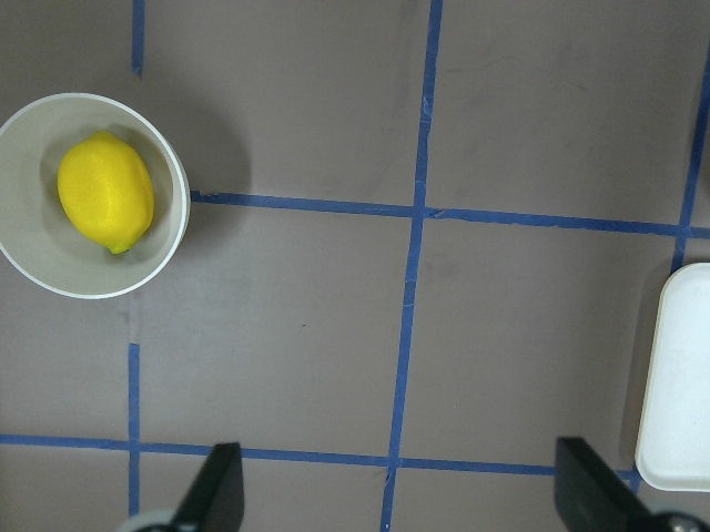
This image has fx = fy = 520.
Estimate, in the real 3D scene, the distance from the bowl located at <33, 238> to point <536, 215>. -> 41.9 centimeters
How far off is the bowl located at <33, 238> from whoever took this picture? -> 40.9 centimeters
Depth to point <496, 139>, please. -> 44.4 centimeters
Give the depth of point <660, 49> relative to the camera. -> 43.2 centimeters
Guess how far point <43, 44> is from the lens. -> 42.8 centimeters
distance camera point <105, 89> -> 43.6 centimeters
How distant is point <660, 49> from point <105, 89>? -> 47.0 centimeters
